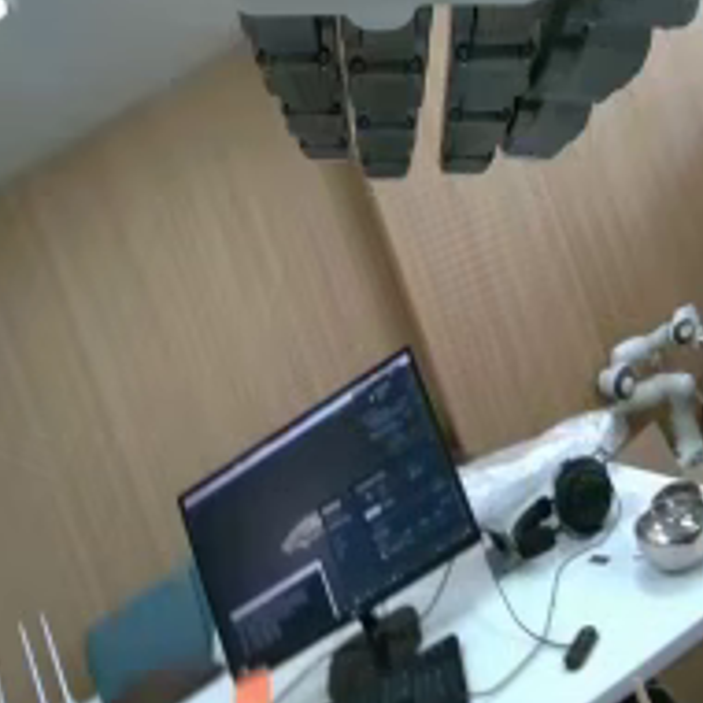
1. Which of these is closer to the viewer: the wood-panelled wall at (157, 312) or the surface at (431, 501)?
The surface at (431, 501) is nearer.
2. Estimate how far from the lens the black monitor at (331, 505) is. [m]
Close to 1.014 m.
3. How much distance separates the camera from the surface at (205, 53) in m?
2.631 m or so.
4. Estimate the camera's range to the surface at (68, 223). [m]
The depth is 2.666 m.
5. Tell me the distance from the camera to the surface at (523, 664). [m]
It's 0.759 m away.
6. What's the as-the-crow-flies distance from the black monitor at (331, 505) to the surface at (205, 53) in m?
Somewhere around 2.245 m.
